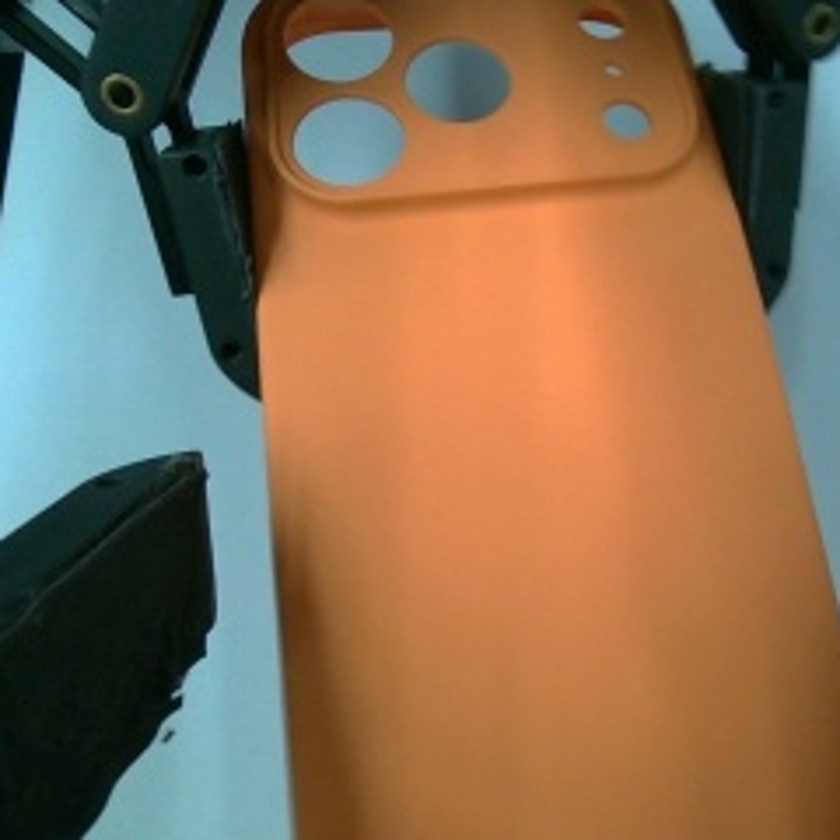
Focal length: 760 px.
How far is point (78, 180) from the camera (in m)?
0.205
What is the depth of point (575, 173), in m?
0.128
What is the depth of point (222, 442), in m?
0.180
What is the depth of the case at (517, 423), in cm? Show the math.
Real size ≈ 8.0 cm
Edge pixels: (269, 441), (786, 404)
Size in pixels = sqrt((786 - 269)^2 + (441 - 404)^2) = 518 px
Depth = focal length * real size / size in pixels = 760 * 8.0 / 518 = 11.7 cm
